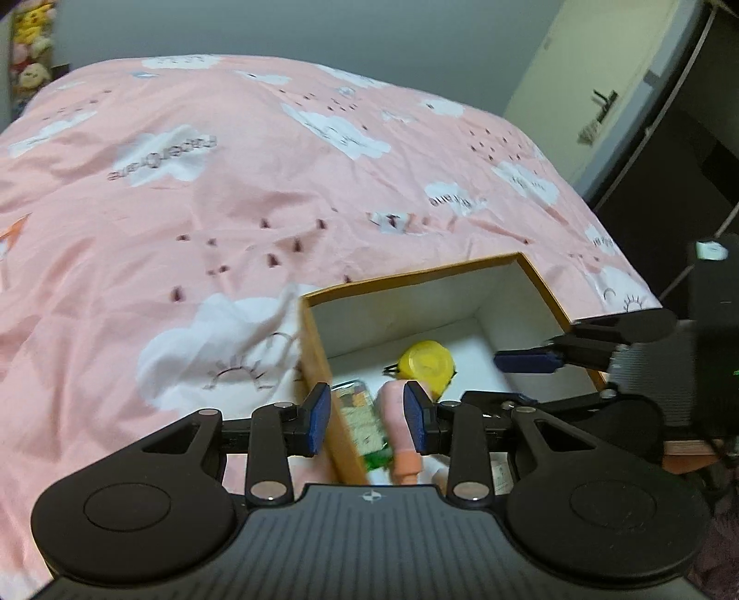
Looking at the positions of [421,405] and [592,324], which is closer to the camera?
[421,405]

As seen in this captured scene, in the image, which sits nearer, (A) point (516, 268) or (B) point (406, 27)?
(A) point (516, 268)

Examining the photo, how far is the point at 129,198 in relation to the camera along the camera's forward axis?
0.351m

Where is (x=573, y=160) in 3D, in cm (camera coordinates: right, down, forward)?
(127.8, -93.2, 176.3)

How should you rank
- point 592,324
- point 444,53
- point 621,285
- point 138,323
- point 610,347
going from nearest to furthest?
point 610,347 → point 592,324 → point 138,323 → point 621,285 → point 444,53

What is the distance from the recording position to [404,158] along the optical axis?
0.660m

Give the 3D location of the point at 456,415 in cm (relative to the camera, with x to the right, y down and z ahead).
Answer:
(2.6, 3.3, 10.0)

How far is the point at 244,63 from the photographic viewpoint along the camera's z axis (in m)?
0.790

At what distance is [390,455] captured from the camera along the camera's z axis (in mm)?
267

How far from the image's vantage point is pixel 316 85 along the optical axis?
31.12 inches

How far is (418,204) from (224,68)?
0.720 m

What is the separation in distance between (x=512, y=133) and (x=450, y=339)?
925mm

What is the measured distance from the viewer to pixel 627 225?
5.163 feet

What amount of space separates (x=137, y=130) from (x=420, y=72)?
197.6cm

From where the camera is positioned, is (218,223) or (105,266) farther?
(218,223)

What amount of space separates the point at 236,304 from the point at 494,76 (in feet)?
8.203

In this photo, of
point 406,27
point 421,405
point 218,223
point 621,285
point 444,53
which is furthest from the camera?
point 444,53

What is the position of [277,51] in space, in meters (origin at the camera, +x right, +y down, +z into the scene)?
(-0.504, -1.380, 1.430)

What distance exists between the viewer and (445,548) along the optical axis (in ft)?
0.146

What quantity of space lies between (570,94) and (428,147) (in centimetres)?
177.8

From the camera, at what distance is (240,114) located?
1.450 ft

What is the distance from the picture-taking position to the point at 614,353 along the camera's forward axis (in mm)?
168

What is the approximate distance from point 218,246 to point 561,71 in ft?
8.150
